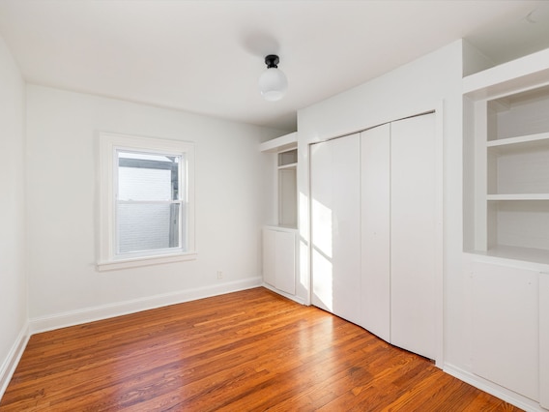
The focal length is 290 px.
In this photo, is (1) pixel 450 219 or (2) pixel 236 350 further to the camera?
(2) pixel 236 350

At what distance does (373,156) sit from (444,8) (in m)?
1.26

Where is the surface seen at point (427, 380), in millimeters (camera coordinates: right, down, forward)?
(1139, 1296, 2111)

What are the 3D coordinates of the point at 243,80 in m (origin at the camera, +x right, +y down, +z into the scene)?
(-0.31, -1.26, 2.87)

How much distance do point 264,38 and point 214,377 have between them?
8.50 feet

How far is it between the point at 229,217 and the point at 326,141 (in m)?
1.85

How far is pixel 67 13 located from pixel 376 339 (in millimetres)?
3552

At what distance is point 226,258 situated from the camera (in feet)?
14.0

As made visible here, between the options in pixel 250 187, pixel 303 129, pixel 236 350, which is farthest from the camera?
pixel 250 187

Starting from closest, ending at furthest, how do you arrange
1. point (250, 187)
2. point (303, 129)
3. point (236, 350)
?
1. point (236, 350)
2. point (303, 129)
3. point (250, 187)

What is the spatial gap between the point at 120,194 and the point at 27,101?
1.27 m

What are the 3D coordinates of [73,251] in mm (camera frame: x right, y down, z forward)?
(-2231, 512, 3192)

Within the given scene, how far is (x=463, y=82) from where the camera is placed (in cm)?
211

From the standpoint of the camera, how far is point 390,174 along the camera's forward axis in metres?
2.64

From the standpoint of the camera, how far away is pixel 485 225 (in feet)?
7.20

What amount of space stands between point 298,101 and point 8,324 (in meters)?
3.43

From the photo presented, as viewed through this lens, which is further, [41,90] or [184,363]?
[41,90]

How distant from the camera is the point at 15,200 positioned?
8.39ft

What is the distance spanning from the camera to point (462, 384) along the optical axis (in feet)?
6.78

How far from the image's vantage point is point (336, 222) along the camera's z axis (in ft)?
10.6

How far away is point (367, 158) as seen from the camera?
287cm

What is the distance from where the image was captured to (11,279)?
7.79ft
